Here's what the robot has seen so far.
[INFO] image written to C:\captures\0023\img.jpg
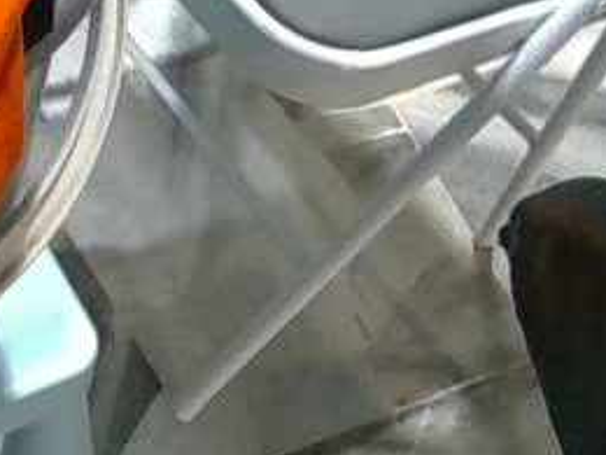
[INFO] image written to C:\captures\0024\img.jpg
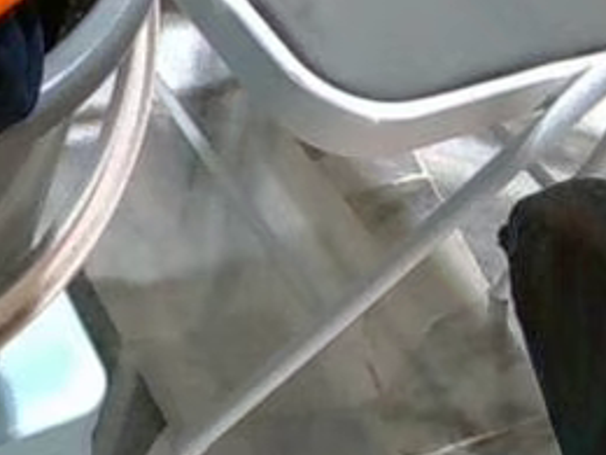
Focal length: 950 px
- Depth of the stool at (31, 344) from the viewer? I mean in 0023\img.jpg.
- around 56.9cm
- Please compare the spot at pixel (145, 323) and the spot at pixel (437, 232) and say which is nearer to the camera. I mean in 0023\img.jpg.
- the spot at pixel (145, 323)
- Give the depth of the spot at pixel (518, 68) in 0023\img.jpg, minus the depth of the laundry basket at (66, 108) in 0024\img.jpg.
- 40.9cm
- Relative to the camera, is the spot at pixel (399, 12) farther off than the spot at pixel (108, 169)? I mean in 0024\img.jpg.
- yes
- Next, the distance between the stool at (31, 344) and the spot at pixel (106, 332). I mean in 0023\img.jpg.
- around 34.4cm
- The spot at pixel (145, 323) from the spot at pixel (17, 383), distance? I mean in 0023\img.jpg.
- around 37.7cm
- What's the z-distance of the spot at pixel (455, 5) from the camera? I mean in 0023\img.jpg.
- around 64.6cm
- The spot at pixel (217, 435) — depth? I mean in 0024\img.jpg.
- around 84.7cm
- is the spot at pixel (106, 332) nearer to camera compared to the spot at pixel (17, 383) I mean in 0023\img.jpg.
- no
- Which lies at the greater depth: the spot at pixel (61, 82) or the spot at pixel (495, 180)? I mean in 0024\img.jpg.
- the spot at pixel (495, 180)
